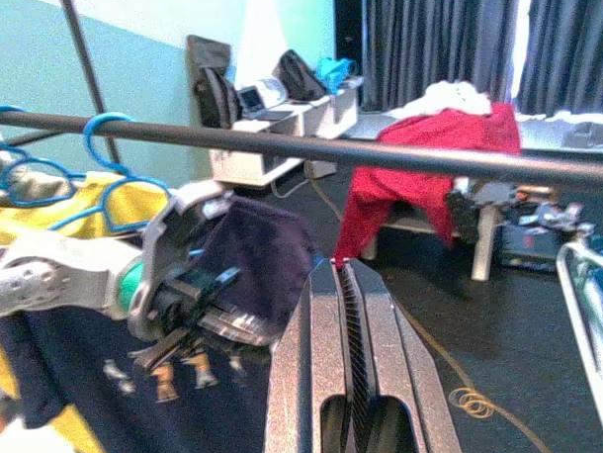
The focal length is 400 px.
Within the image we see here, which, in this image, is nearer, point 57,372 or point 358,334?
point 358,334

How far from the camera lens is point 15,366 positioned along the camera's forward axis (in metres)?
0.489

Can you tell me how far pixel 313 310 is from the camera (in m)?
0.082

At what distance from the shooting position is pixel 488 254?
133.2 centimetres

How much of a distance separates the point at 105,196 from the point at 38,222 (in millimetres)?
97

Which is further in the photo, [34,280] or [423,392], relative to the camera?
[34,280]

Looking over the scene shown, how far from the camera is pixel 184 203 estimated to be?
12.95 inches

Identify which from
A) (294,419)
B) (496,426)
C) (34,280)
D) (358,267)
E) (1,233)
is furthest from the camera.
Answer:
(496,426)

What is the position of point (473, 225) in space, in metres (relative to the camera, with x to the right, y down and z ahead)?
(0.476, -0.005, 1.102)

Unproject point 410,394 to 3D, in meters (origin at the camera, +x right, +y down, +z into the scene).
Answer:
(0.019, 0.029, 0.069)

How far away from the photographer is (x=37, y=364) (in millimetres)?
493

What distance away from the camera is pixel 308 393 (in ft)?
0.221

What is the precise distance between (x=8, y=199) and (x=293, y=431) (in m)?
0.572

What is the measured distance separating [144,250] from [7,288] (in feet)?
0.352

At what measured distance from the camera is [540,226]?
1.568 metres

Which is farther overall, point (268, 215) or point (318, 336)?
point (268, 215)

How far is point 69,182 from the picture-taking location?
1.654 ft

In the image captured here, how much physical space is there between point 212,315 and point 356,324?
26.9 cm

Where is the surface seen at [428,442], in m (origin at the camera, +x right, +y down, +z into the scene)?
(0.021, 0.035, 0.065)

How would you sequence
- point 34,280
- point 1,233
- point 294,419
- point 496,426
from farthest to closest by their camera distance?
point 496,426 → point 1,233 → point 34,280 → point 294,419

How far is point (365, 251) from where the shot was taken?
4.930 feet

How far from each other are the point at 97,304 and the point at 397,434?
1.117ft

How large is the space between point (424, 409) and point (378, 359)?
0.011 meters
